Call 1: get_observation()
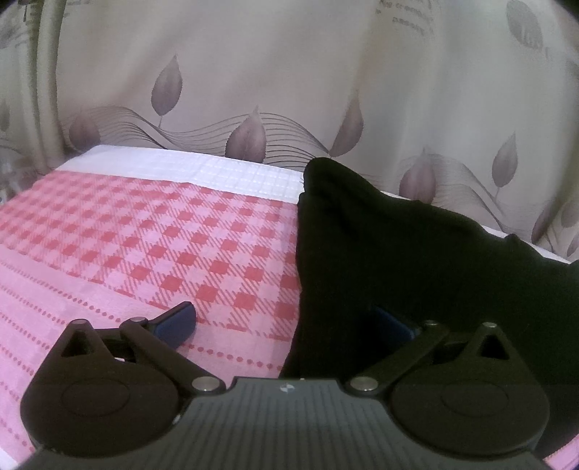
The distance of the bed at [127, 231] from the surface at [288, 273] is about 14.1 centimetres.
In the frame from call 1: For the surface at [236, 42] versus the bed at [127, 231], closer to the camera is the bed at [127, 231].
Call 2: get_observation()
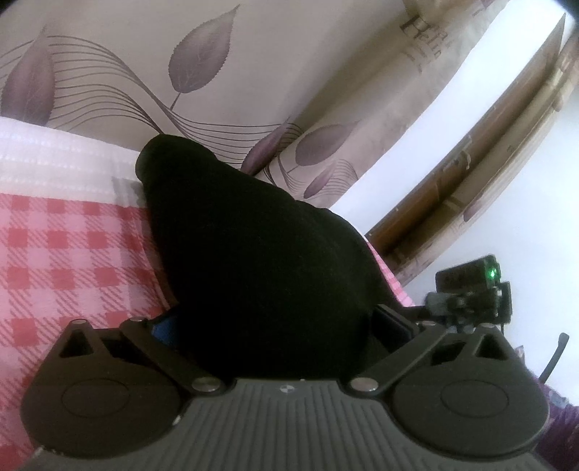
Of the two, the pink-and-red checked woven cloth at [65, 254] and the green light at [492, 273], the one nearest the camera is the pink-and-red checked woven cloth.
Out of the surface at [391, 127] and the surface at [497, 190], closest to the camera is the surface at [391, 127].
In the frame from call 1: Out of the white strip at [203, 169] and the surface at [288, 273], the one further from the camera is the white strip at [203, 169].
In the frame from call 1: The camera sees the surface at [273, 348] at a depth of 14.4 centimetres.
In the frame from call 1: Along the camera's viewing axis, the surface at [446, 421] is 4.1 centimetres out.
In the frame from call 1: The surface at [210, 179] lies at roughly 29.6 centimetres from the camera.
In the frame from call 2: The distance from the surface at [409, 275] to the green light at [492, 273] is 118.4 centimetres.
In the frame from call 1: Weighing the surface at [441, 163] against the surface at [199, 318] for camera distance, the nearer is the surface at [199, 318].
